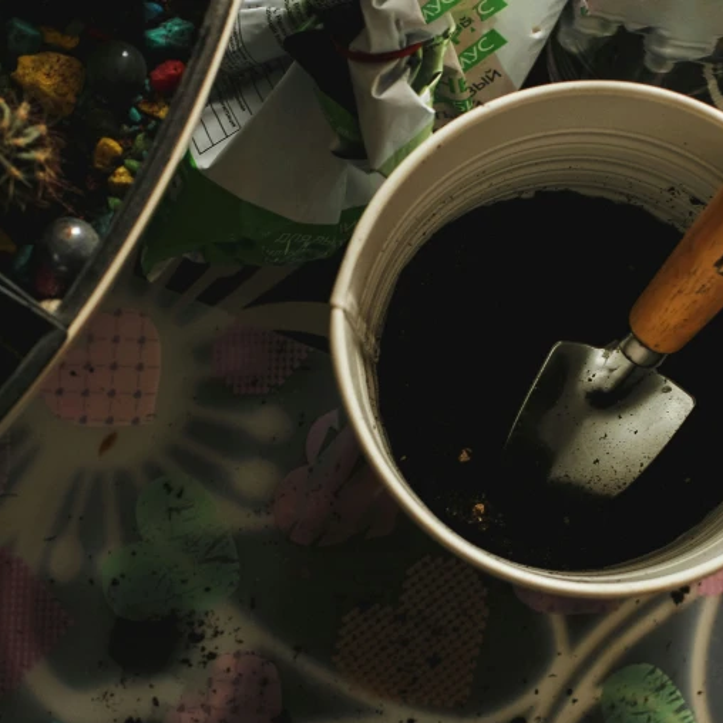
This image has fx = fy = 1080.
Let's figure out how wide the trowel metal blade @ [592, 421] is.
Approximately 0.071 m.
I need the length of the black round stone @ [64, 252].
That's around 0.031 m.
How distant is the trowel metal blade @ [592, 421] from the black round stone @ [64, 252]?
Estimated: 0.234 m.
Looking at this photo, what's the depth of the black round stone @ [64, 252]?
Maybe 0.405 m.
